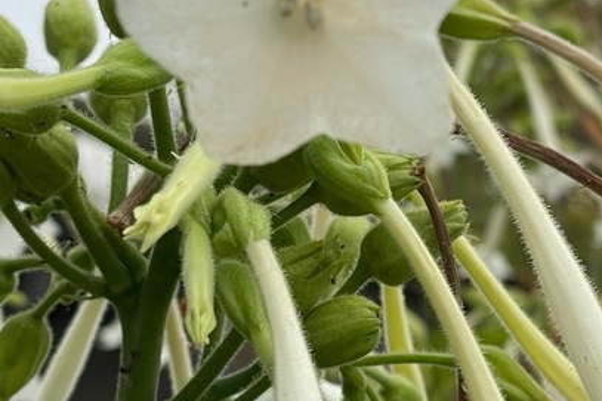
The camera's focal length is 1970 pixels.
how wide the unopened bud located at (198, 278) is?
5 millimeters
Estimate depth: the green stem located at (135, 382).
A: 211 millimeters
B: 413 millimeters
B
Next, the distance between the unopened bud located at (198, 278) and the green stem located at (135, 382).
A: 45 millimeters
B: 72 millimeters
C: 114 millimeters
B
